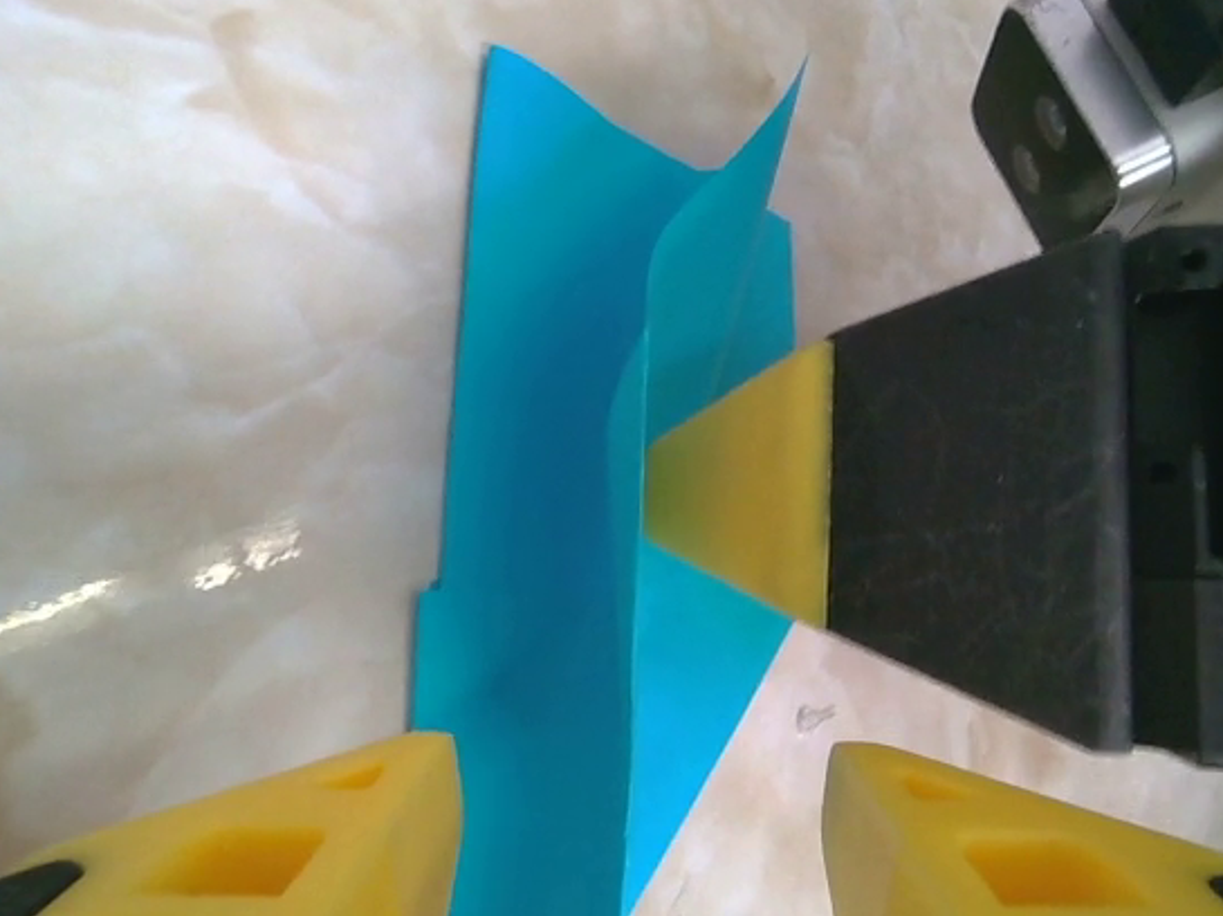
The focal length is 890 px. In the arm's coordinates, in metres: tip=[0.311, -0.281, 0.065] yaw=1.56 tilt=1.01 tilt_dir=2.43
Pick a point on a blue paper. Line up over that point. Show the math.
Blue paper: at (624, 275)
Where the gripper would land: (393, 750)
Error right in the image ≈ 0.041 m
Error up in the image ≈ 0.088 m
Image right, in the arm's axes = (cos(yaw), sin(yaw)) = (cos(1.56), sin(1.56)) = (0.011, 1.000)
Image up, in the arm's axes = (-sin(yaw), cos(yaw)) = (-1.000, 0.011)
Move = error right × image right + error up × image up = 0.041 × (0.011, 1.000) + 0.088 × (-1.000, 0.011) = (-0.088, 0.042) m
Goal = tip + move = (0.311, -0.281) + (-0.088, 0.042) = (0.223, -0.239) m
Distance to move = √((-0.088)² + 0.042²) = 0.098 m
Lined up before moving (within 0.02 m)? 0.098 ≥ 0.02, so no
